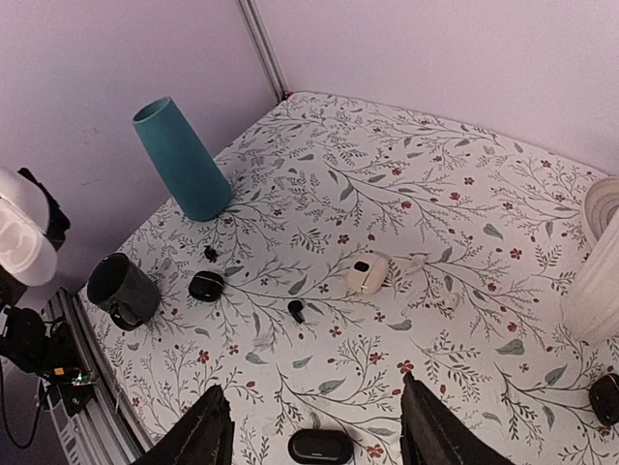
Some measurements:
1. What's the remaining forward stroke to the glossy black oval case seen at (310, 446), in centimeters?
About 9.8 cm.
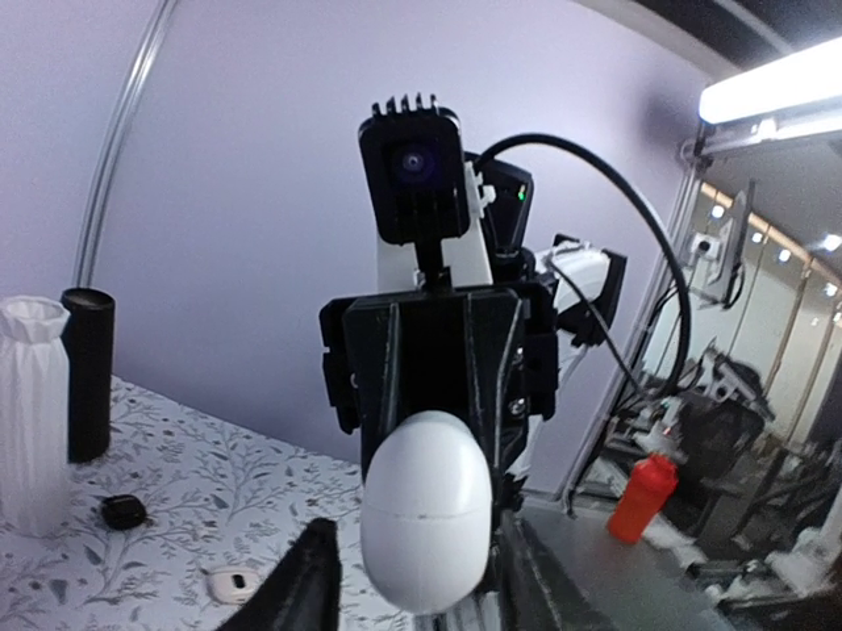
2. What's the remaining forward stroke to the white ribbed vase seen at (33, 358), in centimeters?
About 17.4 cm.
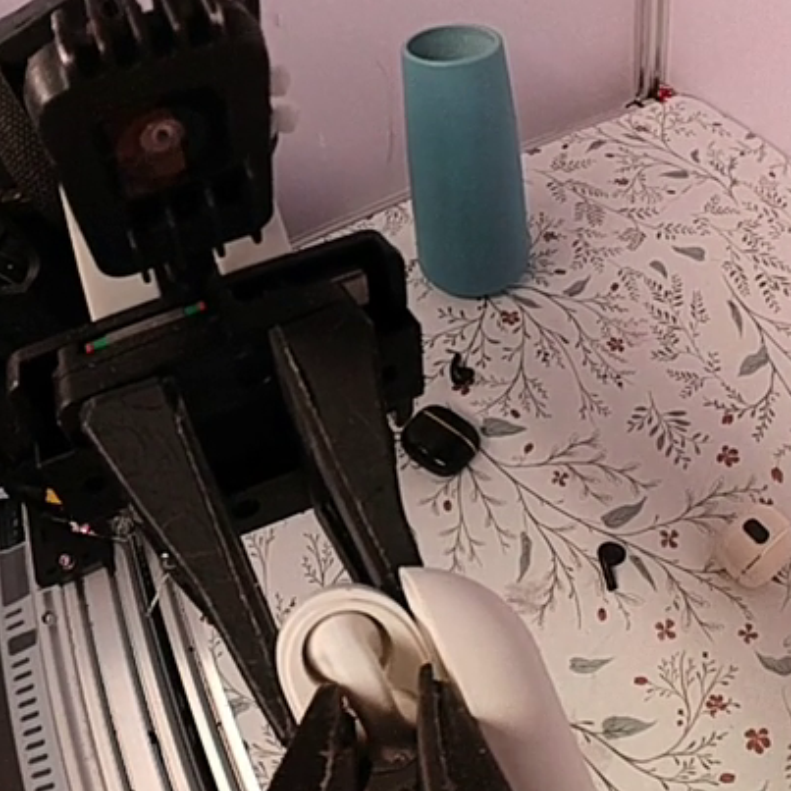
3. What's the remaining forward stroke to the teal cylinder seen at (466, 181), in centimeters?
About 42.3 cm.
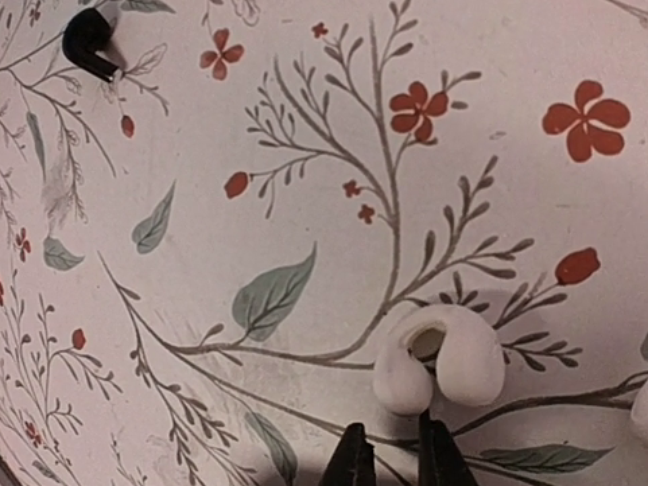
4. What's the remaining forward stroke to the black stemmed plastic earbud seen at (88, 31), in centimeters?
About 7.4 cm.
